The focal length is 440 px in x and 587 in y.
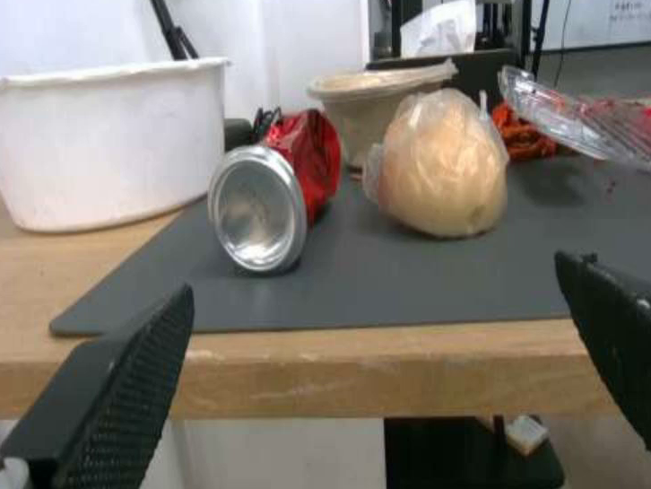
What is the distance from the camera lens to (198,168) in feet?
1.29

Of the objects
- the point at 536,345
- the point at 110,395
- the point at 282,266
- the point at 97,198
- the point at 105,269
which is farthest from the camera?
the point at 97,198

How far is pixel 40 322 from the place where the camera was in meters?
0.23

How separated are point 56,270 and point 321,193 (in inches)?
7.11

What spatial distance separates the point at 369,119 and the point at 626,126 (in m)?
0.21

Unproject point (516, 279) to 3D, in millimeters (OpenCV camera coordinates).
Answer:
(94, 13, 212)

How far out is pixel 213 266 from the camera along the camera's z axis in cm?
26.4

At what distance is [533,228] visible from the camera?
26.5cm

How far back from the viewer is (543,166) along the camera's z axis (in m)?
0.39

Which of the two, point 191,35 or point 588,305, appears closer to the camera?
point 588,305

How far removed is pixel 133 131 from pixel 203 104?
6.5 centimetres

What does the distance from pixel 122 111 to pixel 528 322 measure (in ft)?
0.97

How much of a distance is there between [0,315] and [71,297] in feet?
0.11

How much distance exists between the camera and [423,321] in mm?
187

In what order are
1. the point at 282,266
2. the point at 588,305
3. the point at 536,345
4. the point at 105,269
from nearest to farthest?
the point at 588,305 → the point at 536,345 → the point at 282,266 → the point at 105,269

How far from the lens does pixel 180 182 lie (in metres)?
0.38

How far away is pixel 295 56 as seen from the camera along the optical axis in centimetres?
76.8

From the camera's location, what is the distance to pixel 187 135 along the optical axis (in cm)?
37.3

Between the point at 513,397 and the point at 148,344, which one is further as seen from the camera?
the point at 513,397

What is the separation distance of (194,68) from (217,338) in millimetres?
221

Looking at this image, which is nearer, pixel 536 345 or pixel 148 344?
pixel 148 344

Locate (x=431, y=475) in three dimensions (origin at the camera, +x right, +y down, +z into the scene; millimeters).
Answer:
(267, 435, 1092)

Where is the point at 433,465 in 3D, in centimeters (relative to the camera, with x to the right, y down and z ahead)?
(27.7, 42.4, 111.2)
